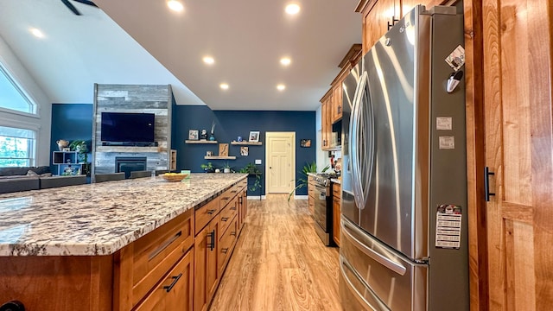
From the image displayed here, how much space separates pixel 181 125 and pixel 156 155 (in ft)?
3.79

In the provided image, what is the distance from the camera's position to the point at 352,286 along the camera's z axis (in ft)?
4.58

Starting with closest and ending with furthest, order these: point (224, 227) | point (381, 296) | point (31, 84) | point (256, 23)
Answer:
point (381, 296) → point (224, 227) → point (256, 23) → point (31, 84)

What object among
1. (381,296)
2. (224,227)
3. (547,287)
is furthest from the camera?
(224,227)

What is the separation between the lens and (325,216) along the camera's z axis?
3.11 m

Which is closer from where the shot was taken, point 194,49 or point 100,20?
point 194,49

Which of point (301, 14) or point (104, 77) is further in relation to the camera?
point (104, 77)

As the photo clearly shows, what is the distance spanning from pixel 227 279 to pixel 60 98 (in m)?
8.00

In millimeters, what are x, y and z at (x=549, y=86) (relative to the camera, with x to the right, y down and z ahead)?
(803, -202, 684)

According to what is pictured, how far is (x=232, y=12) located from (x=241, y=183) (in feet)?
7.21

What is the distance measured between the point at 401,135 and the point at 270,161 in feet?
19.9

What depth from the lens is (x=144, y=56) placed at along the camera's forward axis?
5.82 m

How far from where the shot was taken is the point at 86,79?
21.1ft

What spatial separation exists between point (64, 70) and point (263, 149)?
5.74m

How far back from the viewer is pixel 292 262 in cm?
254

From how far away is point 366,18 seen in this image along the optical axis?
5.85 ft

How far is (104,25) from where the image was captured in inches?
197

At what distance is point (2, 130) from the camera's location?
5648 mm

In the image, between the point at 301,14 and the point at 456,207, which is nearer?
the point at 456,207

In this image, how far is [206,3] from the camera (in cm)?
219

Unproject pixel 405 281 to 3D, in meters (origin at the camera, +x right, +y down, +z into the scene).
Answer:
(0.55, 0.53, 0.99)

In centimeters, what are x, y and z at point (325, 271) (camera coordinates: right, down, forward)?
(49, 115, 231)

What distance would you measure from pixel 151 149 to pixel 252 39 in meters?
4.96
